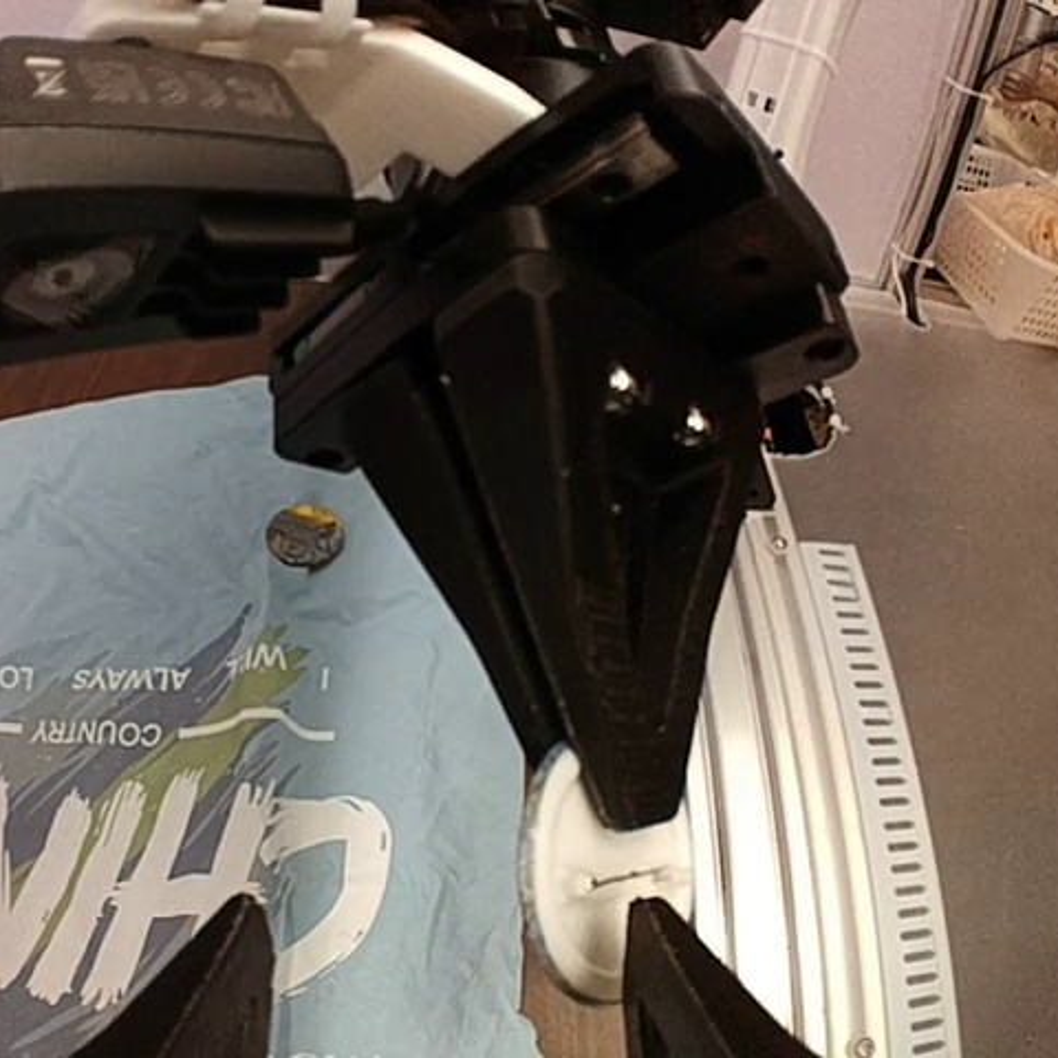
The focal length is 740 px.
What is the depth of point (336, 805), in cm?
31.6
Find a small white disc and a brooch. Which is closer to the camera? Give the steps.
Small white disc: pixel (587, 913), depth ≈ 9.2 cm
Brooch: pixel (307, 534), depth ≈ 41.0 cm
Depths: 9.2 < 41.0
Answer: small white disc
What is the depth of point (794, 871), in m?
0.289
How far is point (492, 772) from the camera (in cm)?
32.2
